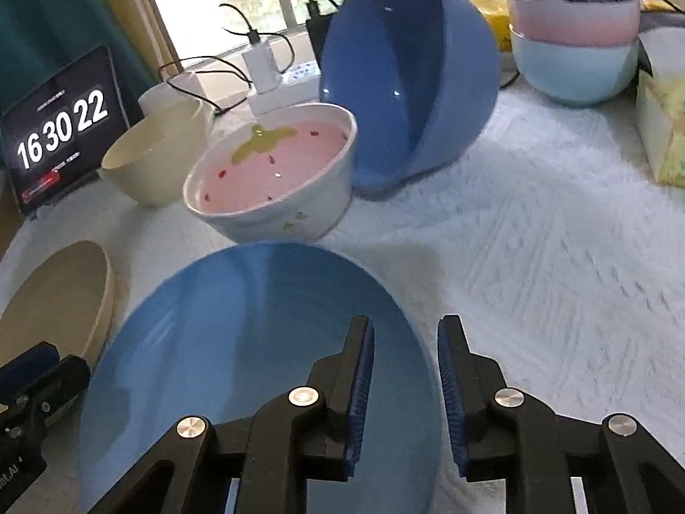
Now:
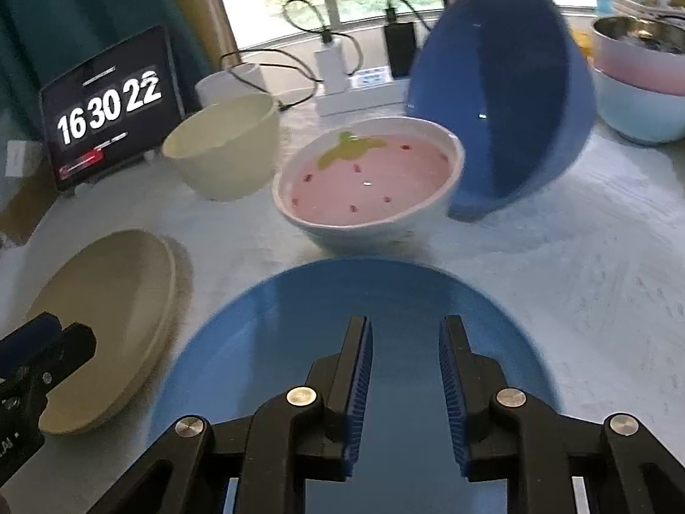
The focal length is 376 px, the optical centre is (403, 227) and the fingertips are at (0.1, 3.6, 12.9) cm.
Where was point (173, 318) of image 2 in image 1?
[110, 318]
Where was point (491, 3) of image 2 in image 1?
out of view
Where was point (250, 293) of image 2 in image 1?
[165, 286]
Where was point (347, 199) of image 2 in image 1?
[262, 191]
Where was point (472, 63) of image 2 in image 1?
[380, 43]
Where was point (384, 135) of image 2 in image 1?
[293, 123]
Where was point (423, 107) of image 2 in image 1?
[337, 92]
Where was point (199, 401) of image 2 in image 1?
[127, 390]
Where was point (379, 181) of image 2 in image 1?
[288, 169]
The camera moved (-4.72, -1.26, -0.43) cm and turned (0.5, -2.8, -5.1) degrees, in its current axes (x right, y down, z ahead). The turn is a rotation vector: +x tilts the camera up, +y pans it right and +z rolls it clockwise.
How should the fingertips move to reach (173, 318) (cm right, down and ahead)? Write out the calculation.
Match in image 1: (110, 318)
Lens distortion: too large to triangulate
Depth ≈ 22.5 cm
Right of the camera ≈ -16.4 cm
Down from the camera ≈ 6.5 cm
Offset = (right, down, depth) - fingertips = (-16.4, 6.5, 22.5) - (0.1, 3.6, 12.9) = (-16.5, 2.9, 9.6) cm
If I closed now, would that point be between the fingertips? no
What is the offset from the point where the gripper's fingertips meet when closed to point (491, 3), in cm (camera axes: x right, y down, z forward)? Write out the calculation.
Match in image 1: out of view, so can't triangulate
Depth ≈ 23.0 cm
Right of the camera ≈ 6.3 cm
Down from the camera ≈ -16.1 cm
Offset = (right, down, depth) - fingertips = (6.3, -16.1, 23.0) - (0.1, 3.6, 12.9) = (6.2, -19.7, 10.1) cm
If I closed now, would that point be between the fingertips? no
